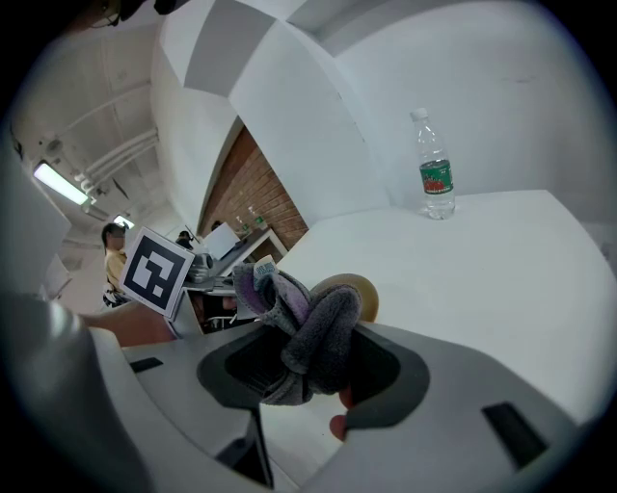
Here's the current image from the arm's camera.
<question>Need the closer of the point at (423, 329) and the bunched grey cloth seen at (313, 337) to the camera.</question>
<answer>the bunched grey cloth seen at (313, 337)</answer>
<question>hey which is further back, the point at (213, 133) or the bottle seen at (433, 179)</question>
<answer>the point at (213, 133)</answer>
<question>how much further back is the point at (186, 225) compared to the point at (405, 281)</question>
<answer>2.990 m</answer>
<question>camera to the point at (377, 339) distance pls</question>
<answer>0.069 m</answer>
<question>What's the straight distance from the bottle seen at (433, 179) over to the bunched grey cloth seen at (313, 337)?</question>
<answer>0.325 m</answer>
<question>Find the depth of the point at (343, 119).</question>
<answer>0.315 m</answer>
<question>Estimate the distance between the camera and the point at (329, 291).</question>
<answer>0.097 m</answer>
